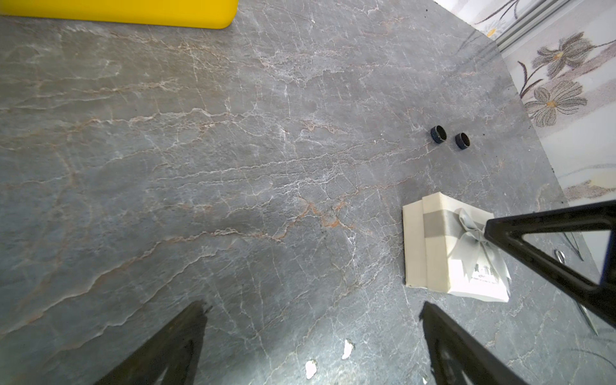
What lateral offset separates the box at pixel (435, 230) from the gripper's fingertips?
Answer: 0.100 metres right
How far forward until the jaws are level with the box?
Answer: 0.082 metres
